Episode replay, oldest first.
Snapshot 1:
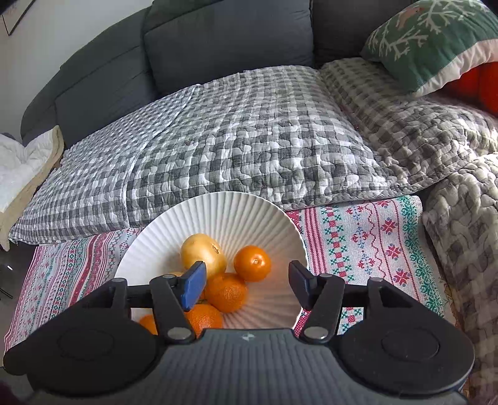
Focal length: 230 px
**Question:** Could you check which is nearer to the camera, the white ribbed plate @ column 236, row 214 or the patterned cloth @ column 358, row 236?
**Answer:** the patterned cloth

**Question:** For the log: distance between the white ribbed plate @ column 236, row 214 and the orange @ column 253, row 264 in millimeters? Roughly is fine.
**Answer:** 73 mm

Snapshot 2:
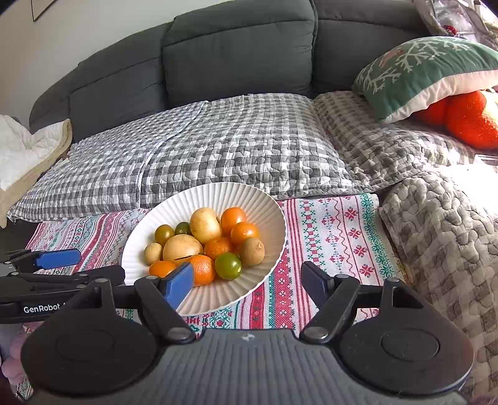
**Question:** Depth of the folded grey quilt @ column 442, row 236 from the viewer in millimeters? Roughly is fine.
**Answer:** 182 mm

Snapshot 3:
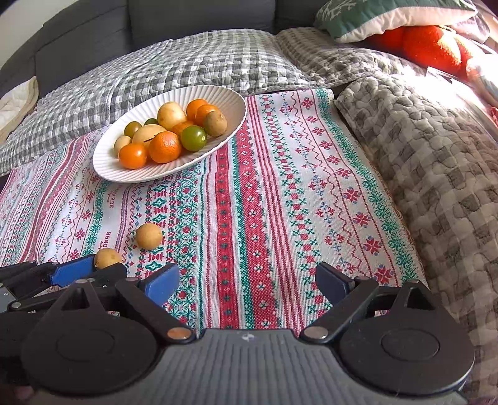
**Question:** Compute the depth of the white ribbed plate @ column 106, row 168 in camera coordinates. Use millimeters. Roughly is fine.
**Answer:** 235 mm

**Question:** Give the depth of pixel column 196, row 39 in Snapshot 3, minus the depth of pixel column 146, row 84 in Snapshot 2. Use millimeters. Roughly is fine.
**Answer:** -196 mm

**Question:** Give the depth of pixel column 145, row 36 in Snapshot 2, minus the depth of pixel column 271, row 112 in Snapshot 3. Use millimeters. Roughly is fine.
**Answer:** 418 mm

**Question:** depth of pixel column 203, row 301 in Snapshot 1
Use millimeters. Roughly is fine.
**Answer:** 192 mm

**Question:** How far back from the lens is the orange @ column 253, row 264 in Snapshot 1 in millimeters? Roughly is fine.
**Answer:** 188 mm

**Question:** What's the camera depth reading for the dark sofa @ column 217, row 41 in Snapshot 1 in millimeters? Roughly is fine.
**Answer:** 539 mm

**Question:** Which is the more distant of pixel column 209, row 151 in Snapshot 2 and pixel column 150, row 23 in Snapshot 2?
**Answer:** pixel column 150, row 23 in Snapshot 2

